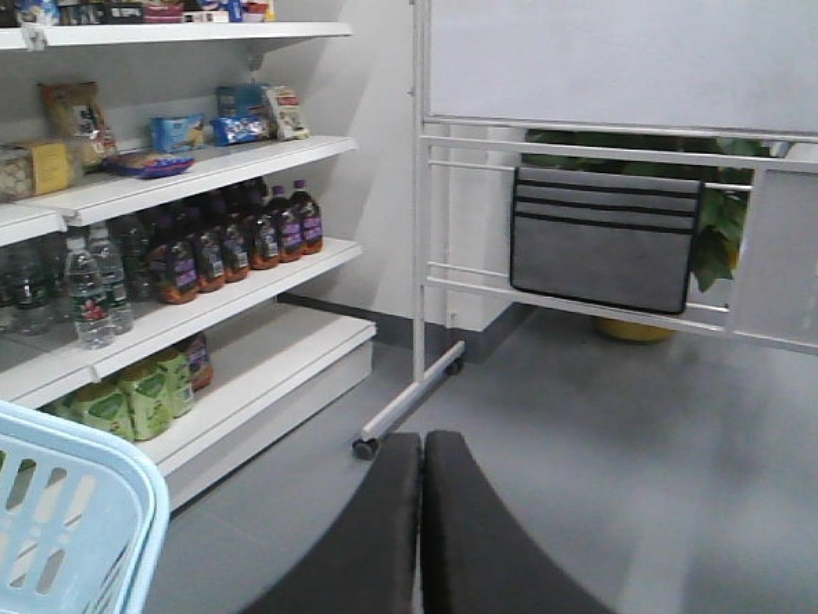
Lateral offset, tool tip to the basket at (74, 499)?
198 mm to the left
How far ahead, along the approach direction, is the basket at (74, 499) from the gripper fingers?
Around 236 mm
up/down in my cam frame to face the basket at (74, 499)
Down
